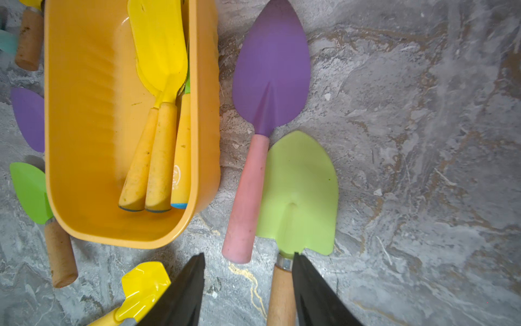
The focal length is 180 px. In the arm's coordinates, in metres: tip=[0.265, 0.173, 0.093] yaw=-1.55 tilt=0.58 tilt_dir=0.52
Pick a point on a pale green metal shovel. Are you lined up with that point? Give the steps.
Pale green metal shovel: at (299, 192)
Spot straight below the gripper: (277, 220)
Error right in the picture ≈ 0.021 m
Error up in the picture ≈ 0.027 m
Picture right, in the arm's axes = (cos(yaw), sin(yaw)) = (cos(-1.55), sin(-1.55)) = (0.021, -1.000)
Picture up, in the arm's axes = (-sin(yaw), cos(yaw)) = (1.000, 0.021)
Move = error right · picture right + error up · picture up = 0.021 · (0.021, -1.000) + 0.027 · (1.000, 0.021) = (0.027, -0.020) m
Goal = tip + move = (0.265, 0.173) + (0.027, -0.020) = (0.292, 0.153) m
Length of the move = √(0.027² + (-0.020)²) = 0.034 m
Lined up (within 0.02 m)? 0.034 ≥ 0.02, so no
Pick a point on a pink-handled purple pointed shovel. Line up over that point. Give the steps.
Pink-handled purple pointed shovel: at (271, 70)
Spot straight below the gripper: (277, 220)
Error right in the picture ≈ -0.004 m
Error up in the picture ≈ 0.132 m
Picture right, in the arm's axes = (cos(yaw), sin(yaw)) = (cos(-1.55), sin(-1.55)) = (0.021, -1.000)
Picture up, in the arm's axes = (-sin(yaw), cos(yaw)) = (1.000, 0.021)
Move = error right · picture right + error up · picture up = -0.004 · (0.021, -1.000) + 0.132 · (1.000, 0.021) = (0.132, 0.007) m
Goal = tip + move = (0.265, 0.173) + (0.132, 0.007) = (0.397, 0.180) m
Length of the move = √(0.132² + 0.007²) = 0.132 m
Already lined up (within 0.02 m)? 0.132 ≥ 0.02, so no
